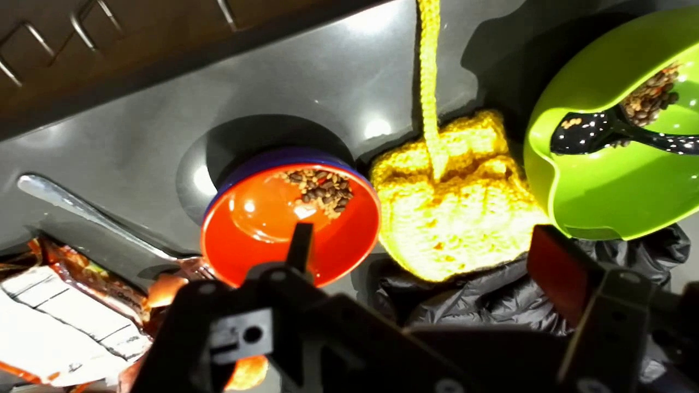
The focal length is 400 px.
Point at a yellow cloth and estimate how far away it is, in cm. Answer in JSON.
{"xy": [462, 213], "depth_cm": 33.3}
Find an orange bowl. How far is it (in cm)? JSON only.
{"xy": [255, 213], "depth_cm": 34.0}
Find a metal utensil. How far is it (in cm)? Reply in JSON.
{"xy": [35, 184], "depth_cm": 28.6}
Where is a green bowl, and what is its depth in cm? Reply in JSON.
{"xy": [615, 192], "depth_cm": 36.2}
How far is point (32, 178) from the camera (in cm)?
28.3
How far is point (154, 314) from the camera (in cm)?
38.9
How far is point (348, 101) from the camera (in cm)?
29.8
